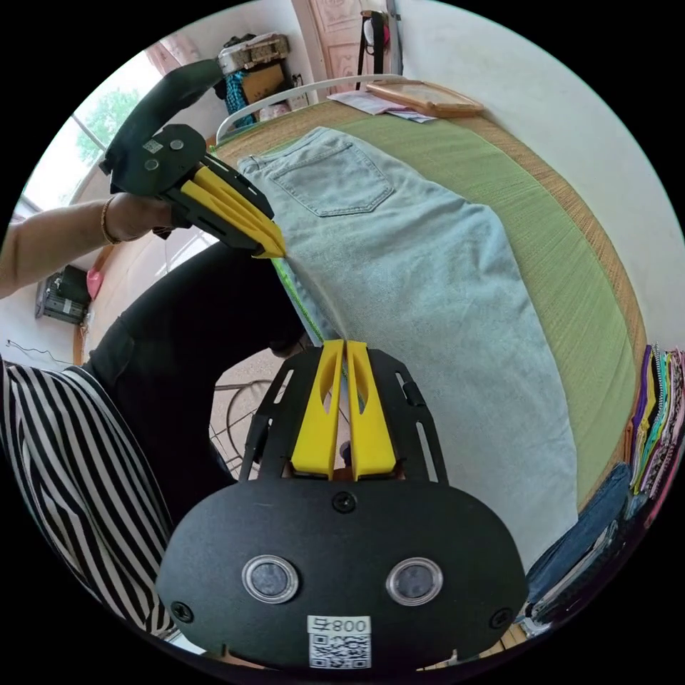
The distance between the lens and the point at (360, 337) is thirty-one centimetres.
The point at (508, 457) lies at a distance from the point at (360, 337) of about thirty-six centimetres.
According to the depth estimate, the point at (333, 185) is thirty-seven centimetres from the camera.
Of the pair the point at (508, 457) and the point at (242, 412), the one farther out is the point at (242, 412).
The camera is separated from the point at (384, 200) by thirty-six centimetres.
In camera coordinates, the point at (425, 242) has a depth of thirty-three centimetres.
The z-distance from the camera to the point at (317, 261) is thirty-three centimetres.
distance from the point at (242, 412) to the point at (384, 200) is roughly one hundred twenty-four centimetres
